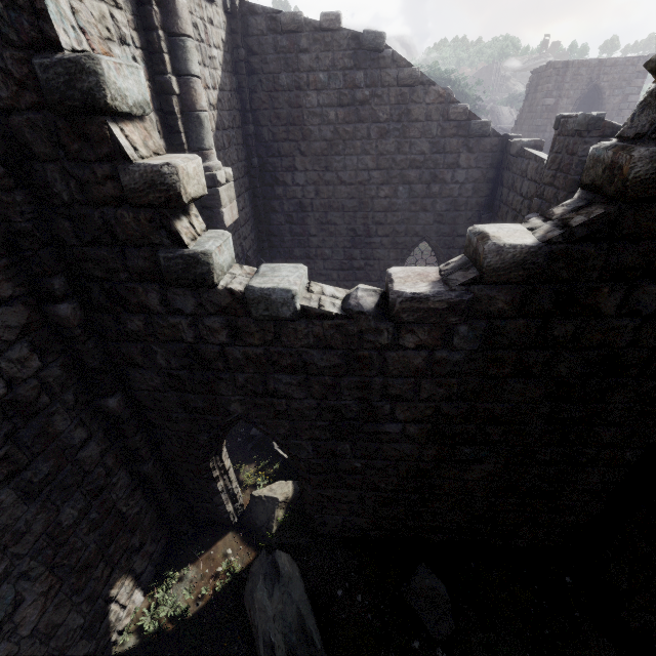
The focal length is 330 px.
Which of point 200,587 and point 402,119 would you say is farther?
point 402,119

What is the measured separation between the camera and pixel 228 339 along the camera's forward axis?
462 cm

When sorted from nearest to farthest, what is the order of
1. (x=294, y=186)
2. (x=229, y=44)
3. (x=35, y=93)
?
(x=35, y=93) < (x=229, y=44) < (x=294, y=186)

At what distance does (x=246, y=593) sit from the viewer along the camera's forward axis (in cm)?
586

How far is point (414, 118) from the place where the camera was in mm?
10773

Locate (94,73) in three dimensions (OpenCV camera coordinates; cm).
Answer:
(-222, -243, 313)

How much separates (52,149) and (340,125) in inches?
377

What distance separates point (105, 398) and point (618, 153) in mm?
7250

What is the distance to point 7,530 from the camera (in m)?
3.89

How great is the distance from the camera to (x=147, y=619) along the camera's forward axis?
6.10 m

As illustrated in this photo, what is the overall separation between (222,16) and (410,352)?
1119 centimetres

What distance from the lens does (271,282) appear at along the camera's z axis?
4191 millimetres

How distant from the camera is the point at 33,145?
3.57m

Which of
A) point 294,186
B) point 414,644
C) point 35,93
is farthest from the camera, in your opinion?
point 294,186

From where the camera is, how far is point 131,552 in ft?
19.9

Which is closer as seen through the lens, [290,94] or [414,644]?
[414,644]

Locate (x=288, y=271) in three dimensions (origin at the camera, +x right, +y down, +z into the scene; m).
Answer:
(-0.54, -0.78, 4.51)

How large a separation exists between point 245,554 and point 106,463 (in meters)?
3.76

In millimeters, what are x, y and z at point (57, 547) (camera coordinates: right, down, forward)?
(-3751, 3053, 4555)

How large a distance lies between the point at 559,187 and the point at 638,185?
15.8ft

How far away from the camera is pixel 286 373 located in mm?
4832

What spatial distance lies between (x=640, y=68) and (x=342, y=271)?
26.1 m

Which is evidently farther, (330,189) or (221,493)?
(330,189)
